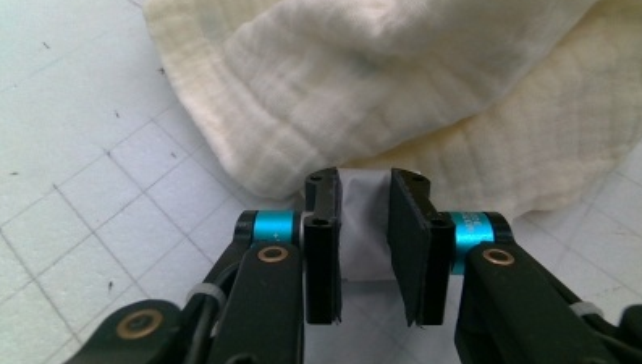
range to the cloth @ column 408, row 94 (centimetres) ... 11
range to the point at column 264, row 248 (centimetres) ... 7
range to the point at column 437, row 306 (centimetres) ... 7
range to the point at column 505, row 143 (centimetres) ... 11
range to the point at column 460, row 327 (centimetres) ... 7
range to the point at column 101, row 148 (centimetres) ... 13
